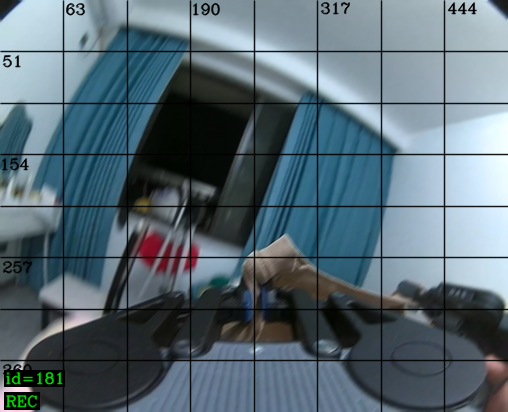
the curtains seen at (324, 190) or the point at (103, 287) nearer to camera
The point at (103, 287)
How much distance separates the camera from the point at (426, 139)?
~180 cm
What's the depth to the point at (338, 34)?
~130 cm
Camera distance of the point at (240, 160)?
~199 cm
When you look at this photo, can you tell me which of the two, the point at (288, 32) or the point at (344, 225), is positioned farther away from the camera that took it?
The point at (344, 225)
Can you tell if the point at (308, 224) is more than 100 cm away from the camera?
Yes
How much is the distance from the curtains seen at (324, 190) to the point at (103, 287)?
~204 cm
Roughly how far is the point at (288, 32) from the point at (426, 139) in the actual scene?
~162 cm
